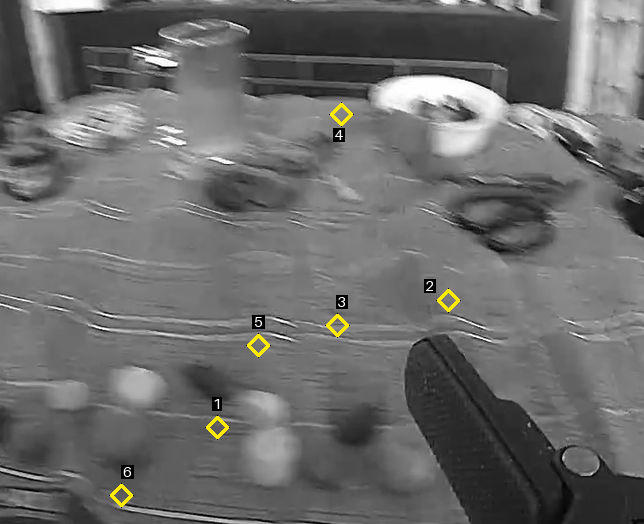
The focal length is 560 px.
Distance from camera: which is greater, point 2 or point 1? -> Between point 1 and point 2, the one that lies farther from the camera is point 2.
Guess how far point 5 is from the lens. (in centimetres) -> Seen from the camera, point 5 lies at a depth of 37.3 cm.
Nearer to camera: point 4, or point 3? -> Of point 4 and point 3, the lower depth value goes to point 3.
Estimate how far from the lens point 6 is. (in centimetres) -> The distance from the camera to point 6 comes out to 26.9 cm.
